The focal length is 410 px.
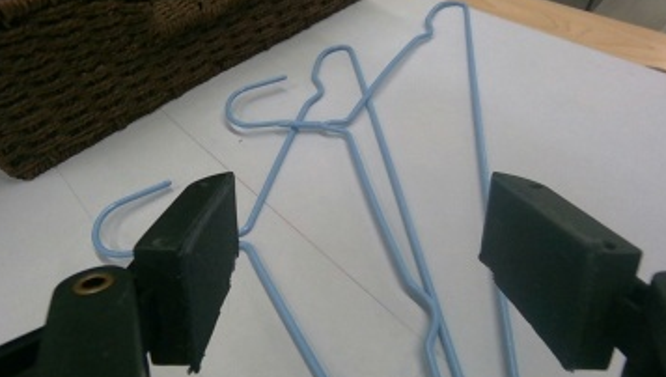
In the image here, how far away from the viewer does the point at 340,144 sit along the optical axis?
0.301 m

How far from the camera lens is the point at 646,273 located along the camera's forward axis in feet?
0.725

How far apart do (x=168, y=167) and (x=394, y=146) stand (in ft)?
0.550

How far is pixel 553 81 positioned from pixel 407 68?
0.383ft

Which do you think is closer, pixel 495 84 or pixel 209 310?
pixel 209 310

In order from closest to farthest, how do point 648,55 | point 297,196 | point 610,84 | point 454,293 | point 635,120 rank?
point 454,293, point 297,196, point 635,120, point 610,84, point 648,55

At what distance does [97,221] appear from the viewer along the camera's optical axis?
0.853 ft

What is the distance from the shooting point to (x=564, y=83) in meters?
0.325

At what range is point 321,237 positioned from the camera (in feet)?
0.823

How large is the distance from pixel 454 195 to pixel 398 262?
0.063 metres

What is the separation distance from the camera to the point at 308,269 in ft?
0.781

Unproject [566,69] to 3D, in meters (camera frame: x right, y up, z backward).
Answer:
(0.193, 0.098, -0.336)

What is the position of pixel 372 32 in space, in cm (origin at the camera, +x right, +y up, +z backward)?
(3.8, 15.2, -39.3)

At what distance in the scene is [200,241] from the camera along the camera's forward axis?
7.5cm

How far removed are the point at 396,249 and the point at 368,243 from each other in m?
0.017

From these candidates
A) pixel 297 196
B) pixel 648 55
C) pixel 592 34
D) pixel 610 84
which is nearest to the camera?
pixel 297 196

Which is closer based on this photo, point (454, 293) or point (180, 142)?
point (454, 293)

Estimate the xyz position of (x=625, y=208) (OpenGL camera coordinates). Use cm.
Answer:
(17.7, -1.2, -24.8)

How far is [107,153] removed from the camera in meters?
0.312

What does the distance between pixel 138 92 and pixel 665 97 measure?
406mm

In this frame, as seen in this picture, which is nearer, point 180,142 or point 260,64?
point 180,142

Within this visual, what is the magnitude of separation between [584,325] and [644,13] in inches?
77.40

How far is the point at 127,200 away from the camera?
0.902 feet
